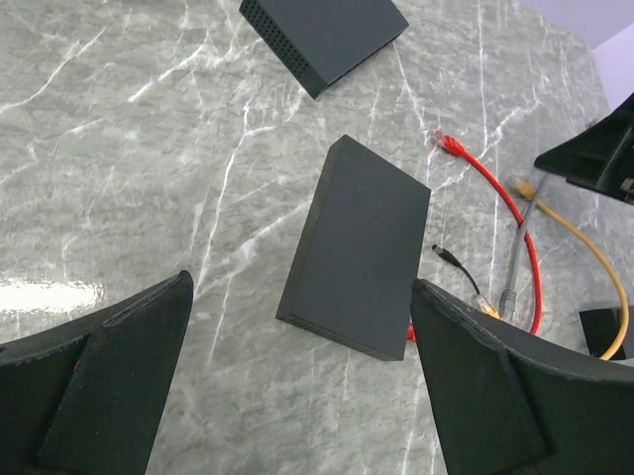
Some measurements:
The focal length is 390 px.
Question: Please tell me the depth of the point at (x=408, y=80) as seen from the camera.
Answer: Estimated at 42.5 centimetres.

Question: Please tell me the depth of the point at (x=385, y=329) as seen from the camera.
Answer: Estimated at 28.9 centimetres.

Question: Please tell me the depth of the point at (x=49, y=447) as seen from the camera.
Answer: Estimated at 7.2 centimetres.

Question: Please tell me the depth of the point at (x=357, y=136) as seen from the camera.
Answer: Estimated at 36.3 centimetres.

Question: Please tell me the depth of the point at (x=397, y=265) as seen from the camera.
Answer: Estimated at 31.1 centimetres.

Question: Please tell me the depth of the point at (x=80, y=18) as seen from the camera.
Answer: Estimated at 26.3 centimetres.

